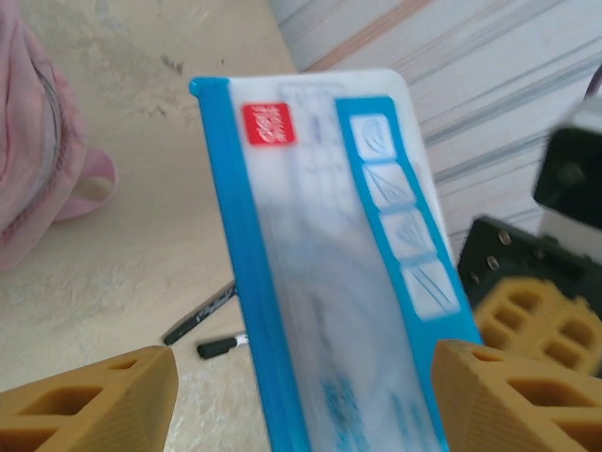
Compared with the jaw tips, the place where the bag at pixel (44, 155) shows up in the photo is higher.
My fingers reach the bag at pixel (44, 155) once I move 14 cm left, 2 cm up and 13 cm forward.
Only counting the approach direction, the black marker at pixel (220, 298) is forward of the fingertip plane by 22 cm.
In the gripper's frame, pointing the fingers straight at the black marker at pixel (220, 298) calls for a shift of 8 cm left and 15 cm down.
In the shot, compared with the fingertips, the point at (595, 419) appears lower.
